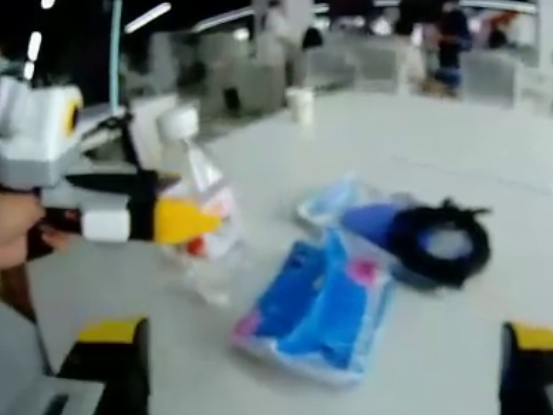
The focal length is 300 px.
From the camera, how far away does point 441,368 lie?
176 mm

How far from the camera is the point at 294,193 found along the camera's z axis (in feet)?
1.45

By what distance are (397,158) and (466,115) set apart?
0.39m

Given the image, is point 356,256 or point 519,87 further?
point 519,87

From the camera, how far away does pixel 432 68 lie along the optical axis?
6.359 feet

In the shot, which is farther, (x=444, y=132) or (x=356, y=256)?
(x=444, y=132)

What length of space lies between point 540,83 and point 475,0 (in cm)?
326.1

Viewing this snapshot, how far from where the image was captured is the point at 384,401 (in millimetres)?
167

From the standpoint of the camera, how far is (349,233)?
0.32 m

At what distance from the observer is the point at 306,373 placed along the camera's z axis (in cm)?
18.8

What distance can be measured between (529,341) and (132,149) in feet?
2.83

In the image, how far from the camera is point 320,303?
0.22m

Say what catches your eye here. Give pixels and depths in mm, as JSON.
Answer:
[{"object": "blue packet", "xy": [314, 306], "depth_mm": 217}, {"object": "bottle", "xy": [216, 240], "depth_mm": 234}]

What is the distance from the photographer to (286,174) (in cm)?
50.4

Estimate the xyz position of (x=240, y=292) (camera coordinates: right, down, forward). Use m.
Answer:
(-0.036, 0.083, 0.287)

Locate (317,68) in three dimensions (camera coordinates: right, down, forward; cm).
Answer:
(37.4, -134.8, 270.3)

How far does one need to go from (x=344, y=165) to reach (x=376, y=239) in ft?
0.74

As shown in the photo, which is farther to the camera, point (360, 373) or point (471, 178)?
point (471, 178)
